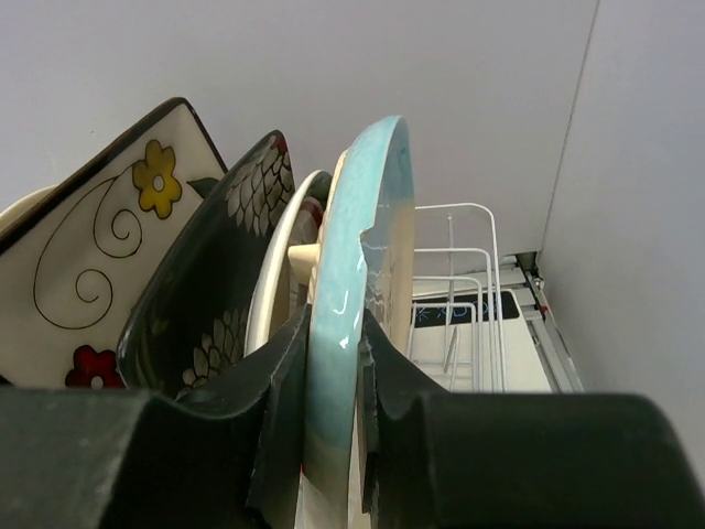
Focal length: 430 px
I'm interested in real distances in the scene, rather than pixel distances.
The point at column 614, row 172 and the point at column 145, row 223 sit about 31.4 cm from each other.
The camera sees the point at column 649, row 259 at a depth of 26.9 cm.
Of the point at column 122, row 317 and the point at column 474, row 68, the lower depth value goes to the point at column 122, row 317.
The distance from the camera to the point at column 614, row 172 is 29.8 cm.
